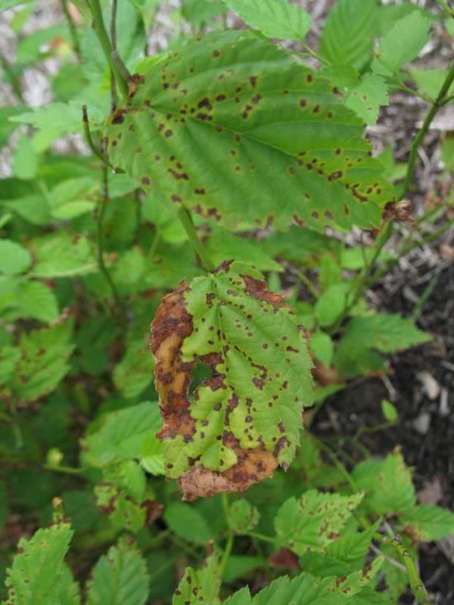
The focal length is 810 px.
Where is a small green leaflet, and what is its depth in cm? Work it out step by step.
Location: (247, 138)
Edge pixels: (132, 100), (388, 186)
Size in the image = √((388 − 132)² + (186 − 100)²) = 270 px
Physical size ≈ 6.4 cm
Distance = focal length × physical size / size in the image = 810 × 6.4 / 270 = 19.2 cm
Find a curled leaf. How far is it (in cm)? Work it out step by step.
Location: (235, 386)
Edge pixels: (228, 490), (231, 261)
Size in the image = √((231 − 228)² + (490 − 261)²) = 229 px
Physical size ≈ 5.7 cm
Distance = focal length × physical size / size in the image = 810 × 5.7 / 229 = 20.2 cm
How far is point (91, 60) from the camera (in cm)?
26.9
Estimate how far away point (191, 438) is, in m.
0.20
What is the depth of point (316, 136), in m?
0.19
